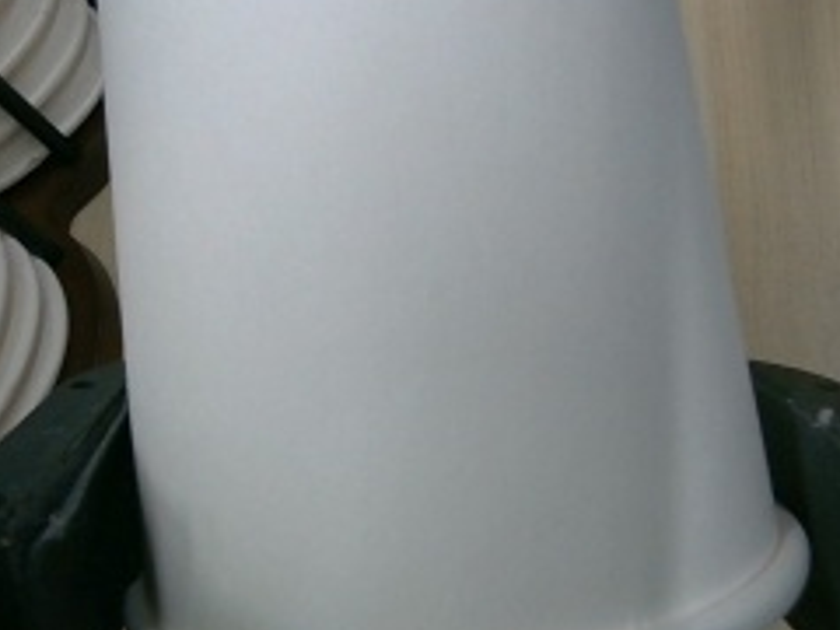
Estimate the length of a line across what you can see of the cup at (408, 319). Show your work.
True size ≈ 6.0 cm
Endpoints: (129, 332), (733, 306)
Size in pixels = √((733 − 129)² + (332 − 306)²) = 605 px
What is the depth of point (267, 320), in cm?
6.6
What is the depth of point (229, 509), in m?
0.067
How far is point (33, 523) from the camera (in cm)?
6.5
